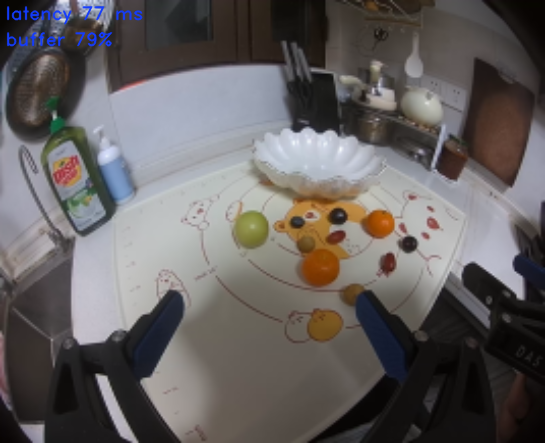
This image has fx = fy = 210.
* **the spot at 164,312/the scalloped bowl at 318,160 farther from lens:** the scalloped bowl at 318,160
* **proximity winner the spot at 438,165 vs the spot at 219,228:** the spot at 219,228
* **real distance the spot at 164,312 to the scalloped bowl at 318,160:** 49.0 centimeters
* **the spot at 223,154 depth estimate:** 54.8 centimeters
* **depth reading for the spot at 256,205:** 36.9 centimeters
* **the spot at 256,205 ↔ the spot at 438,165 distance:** 63.3 centimeters
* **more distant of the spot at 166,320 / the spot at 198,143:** the spot at 198,143
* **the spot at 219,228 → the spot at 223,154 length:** 30.9 centimeters
